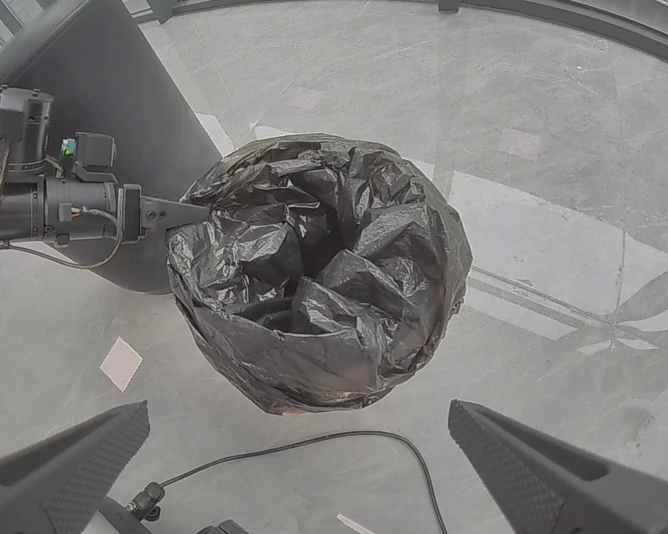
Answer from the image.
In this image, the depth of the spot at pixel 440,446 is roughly 38 cm.
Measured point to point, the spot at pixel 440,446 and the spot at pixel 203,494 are 34 cm apart.
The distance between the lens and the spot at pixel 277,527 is 36 cm.
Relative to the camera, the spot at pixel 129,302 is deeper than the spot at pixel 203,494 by 17 cm.
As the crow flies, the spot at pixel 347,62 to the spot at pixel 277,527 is 98 cm.
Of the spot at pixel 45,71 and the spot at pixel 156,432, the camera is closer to the spot at pixel 45,71.
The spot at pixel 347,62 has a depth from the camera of 76 cm.
